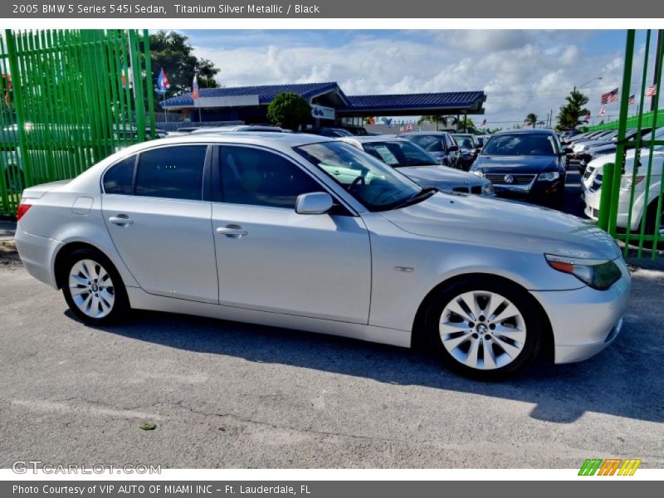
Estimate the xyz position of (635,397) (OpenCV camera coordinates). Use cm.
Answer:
(195, 95, 349)

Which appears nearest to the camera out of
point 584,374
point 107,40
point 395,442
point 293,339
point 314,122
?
point 395,442

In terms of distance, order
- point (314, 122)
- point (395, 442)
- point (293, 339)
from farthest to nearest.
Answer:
point (314, 122), point (293, 339), point (395, 442)

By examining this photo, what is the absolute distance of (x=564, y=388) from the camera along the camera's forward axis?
11.9 ft

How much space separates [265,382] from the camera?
12.5ft

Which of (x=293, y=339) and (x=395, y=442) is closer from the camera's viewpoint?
(x=395, y=442)

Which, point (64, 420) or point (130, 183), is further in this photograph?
point (130, 183)

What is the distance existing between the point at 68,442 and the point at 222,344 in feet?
4.98

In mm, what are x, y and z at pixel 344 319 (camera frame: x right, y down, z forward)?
(87, 514, 3941)

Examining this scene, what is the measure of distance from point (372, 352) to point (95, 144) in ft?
20.9

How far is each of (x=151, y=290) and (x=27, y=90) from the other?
653 cm

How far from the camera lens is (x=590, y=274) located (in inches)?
138

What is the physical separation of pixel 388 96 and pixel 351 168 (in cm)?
3734

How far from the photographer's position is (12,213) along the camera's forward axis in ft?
32.8

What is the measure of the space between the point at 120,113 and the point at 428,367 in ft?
21.0

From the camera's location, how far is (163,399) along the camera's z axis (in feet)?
11.7

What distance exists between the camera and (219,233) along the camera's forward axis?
4.17 metres

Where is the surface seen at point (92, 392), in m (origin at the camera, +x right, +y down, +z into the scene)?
(-1.63, 0.97, 3.70)

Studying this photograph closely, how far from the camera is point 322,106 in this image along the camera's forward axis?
119 ft

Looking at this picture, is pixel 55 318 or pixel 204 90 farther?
pixel 204 90

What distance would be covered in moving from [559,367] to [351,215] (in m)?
1.86

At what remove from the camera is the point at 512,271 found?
3.47 metres

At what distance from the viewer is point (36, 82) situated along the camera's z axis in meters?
9.01
